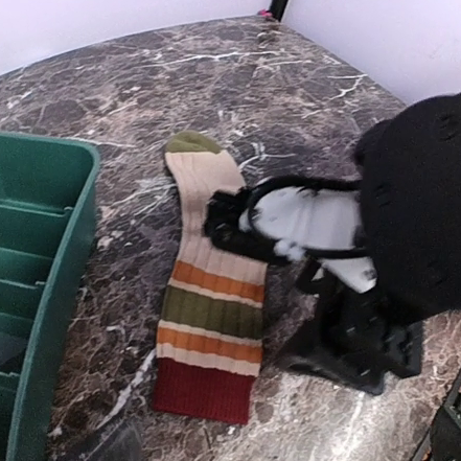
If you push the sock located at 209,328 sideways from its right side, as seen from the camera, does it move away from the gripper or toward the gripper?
Away from the gripper.

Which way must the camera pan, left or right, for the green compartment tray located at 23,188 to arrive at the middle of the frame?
Left.

